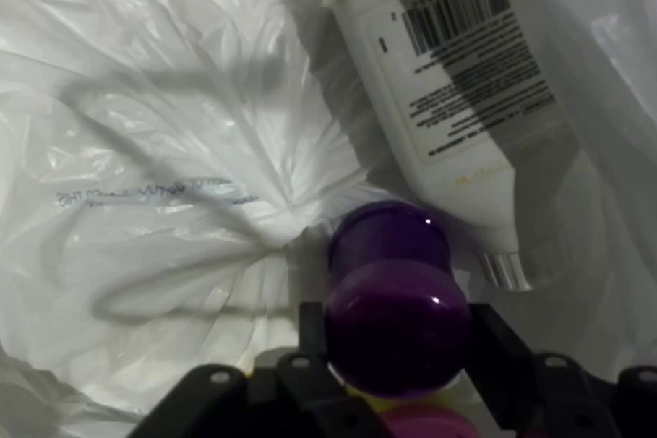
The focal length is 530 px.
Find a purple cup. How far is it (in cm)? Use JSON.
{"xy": [397, 307], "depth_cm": 14.3}
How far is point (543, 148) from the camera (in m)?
0.152
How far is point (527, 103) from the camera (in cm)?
14.4
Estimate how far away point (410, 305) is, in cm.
14.2
